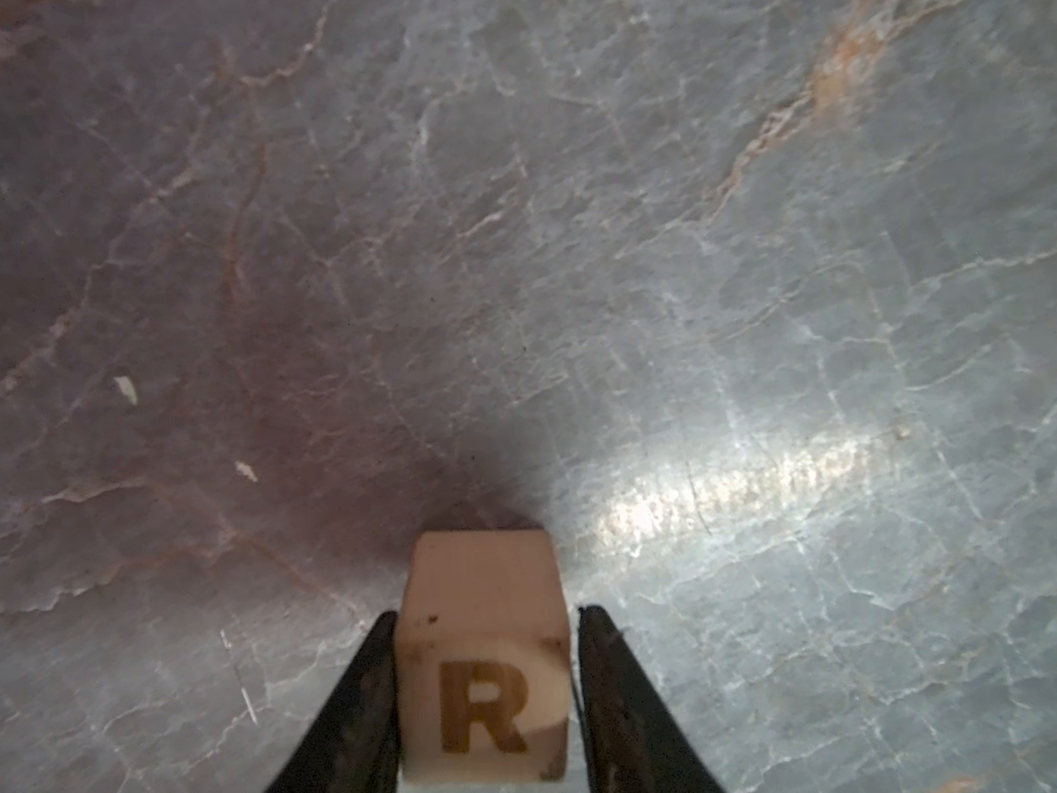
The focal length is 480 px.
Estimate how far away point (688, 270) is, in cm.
9.8
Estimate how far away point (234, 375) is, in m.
0.10
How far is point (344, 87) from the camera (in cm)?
9.1
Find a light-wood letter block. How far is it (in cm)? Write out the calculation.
Location: (485, 618)
Edge pixels: (396, 656), (569, 656)
Apparent size = 569 − 396 = 173 px
Actual size ≈ 2.9 cm
Distance = focal length × actual size ÷ apparent size = 480 × 2.9 ÷ 173 = 8.0 cm
